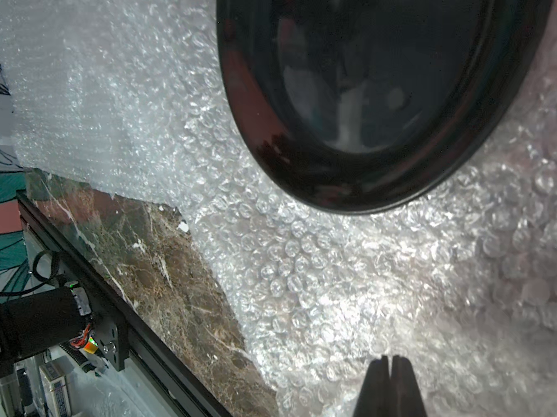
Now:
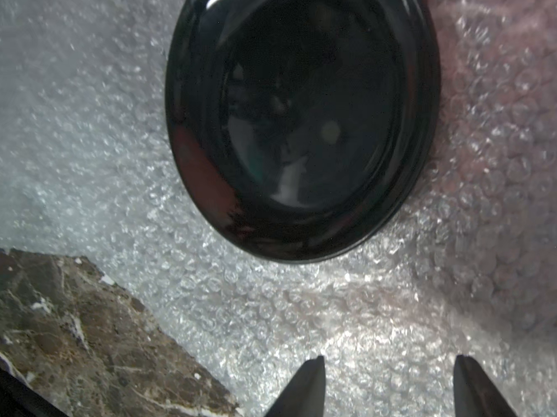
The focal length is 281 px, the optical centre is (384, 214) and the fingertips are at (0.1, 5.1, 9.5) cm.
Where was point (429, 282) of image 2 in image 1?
[470, 269]
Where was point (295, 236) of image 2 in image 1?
[329, 180]
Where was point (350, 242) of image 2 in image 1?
[386, 201]
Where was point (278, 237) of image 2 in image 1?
[312, 176]
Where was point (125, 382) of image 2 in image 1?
[199, 321]
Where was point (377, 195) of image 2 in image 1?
[421, 152]
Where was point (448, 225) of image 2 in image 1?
[511, 209]
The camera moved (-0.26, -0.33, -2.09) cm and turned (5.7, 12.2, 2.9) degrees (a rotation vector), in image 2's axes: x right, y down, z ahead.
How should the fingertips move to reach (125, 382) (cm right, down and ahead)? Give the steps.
Same point in image 1: (199, 321)
Lens distortion: small, but non-square pixels can throw off triangulation
Depth by eye: about 21.5 cm
Right of the camera: about -20.0 cm
Down from the camera: about 12.1 cm
From the fingertips = (right, down, depth) - fingertips = (-20.0, 12.1, 21.5) - (0.1, 5.1, 9.5) = (-20.1, 7.0, 12.0) cm
Between the fingers? no
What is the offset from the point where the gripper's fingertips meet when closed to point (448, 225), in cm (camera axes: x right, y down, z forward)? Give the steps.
Same point in image 1: (511, 209)
Lens distortion: small
With the camera's turn undone = (511, 209) rotated by (-5.7, -12.2, -2.9) degrees = (445, 232)
Parallax in y = 232 - 225 = 7 px, too small to triangulate
Depth by eye: about 13.4 cm
Right of the camera = (x - centre x) * depth / focal length = (448 - 384) * 13.4 / 281 = 3.1 cm
Down from the camera = (y - centre y) * depth / focal length = (225 - 214) * 13.4 / 281 = 0.5 cm
From the fingertips = (right, down, depth) - fingertips = (3.1, 0.5, 13.4) - (0.1, 5.1, 9.5) = (3.0, -4.6, 3.9) cm
Between the fingers? no
